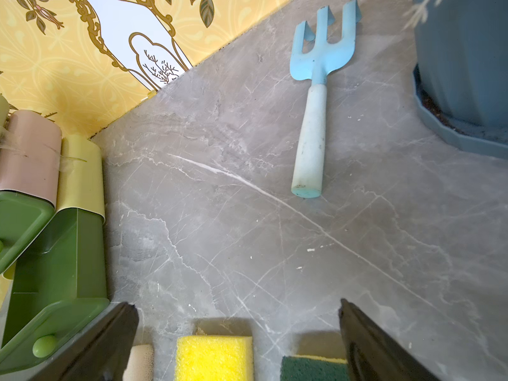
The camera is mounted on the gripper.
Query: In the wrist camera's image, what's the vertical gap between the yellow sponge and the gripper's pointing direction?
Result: The gripper's vertical error to the yellow sponge, expressed in its own frame, is 112 millimetres down.
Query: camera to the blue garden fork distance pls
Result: The range from the camera to the blue garden fork is 221 millimetres.
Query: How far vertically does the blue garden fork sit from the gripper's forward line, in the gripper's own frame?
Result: Relative to where the jaws point in the wrist view, the blue garden fork is 98 millimetres up.
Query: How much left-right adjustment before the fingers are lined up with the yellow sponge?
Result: The side-to-side move that centers the gripper on the yellow sponge is 18 millimetres left.
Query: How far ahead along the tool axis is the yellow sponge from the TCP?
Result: Looking down the gripper's axis, the fingertips are behind the yellow sponge by 42 millimetres.
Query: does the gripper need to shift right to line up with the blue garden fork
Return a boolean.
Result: True
